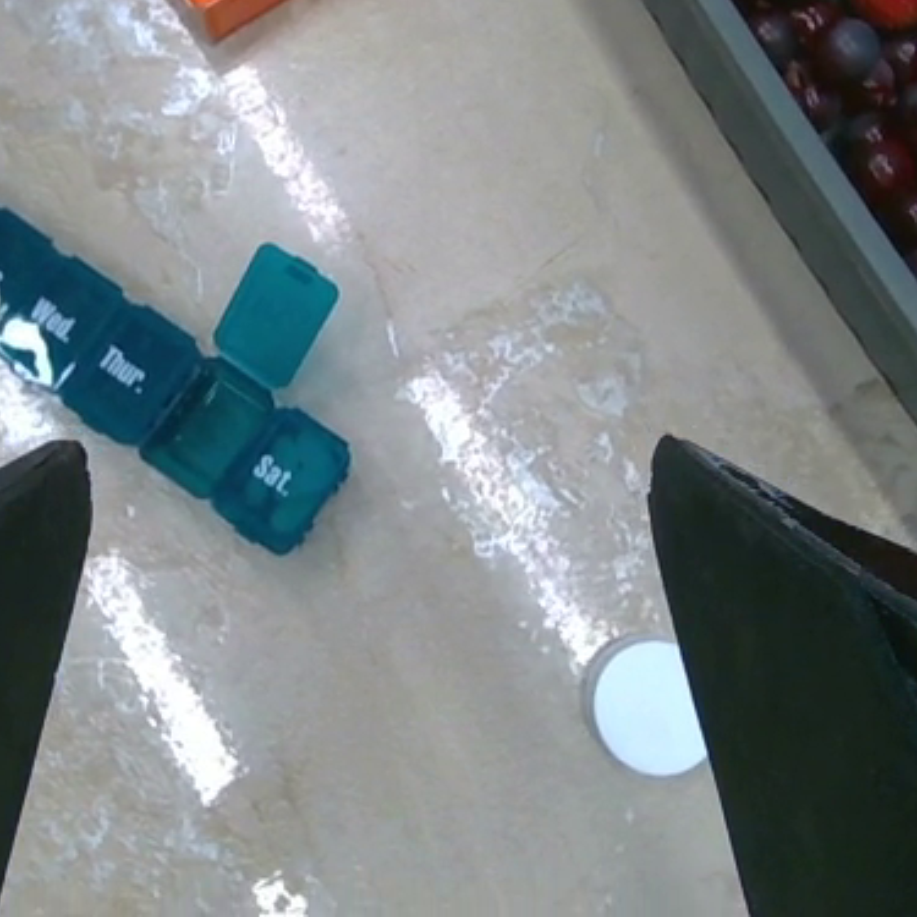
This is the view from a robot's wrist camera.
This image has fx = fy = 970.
Question: How far are you from the teal organiser strip at column 201, row 416? Measure from the fingertips. Measure in inches. Reply in plain English.
Answer: The teal organiser strip at column 201, row 416 lies roughly 6.2in from the fingertips.

